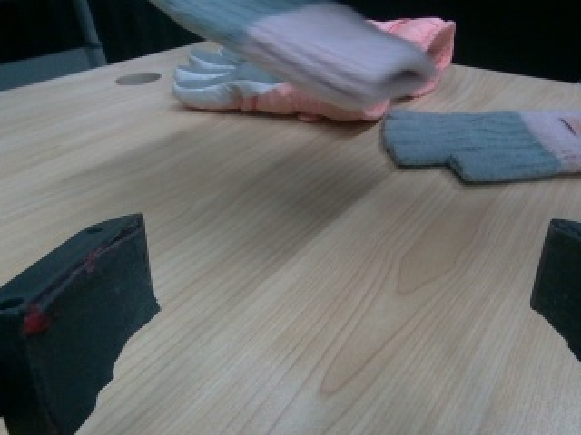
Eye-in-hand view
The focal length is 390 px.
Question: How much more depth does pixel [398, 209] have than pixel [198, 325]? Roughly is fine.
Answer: Roughly 6 centimetres farther from the camera.

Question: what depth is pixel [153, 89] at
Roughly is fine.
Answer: Approximately 42 centimetres.

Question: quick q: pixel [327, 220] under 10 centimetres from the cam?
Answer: nope

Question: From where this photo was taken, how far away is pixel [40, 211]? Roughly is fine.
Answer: That's 24 centimetres.

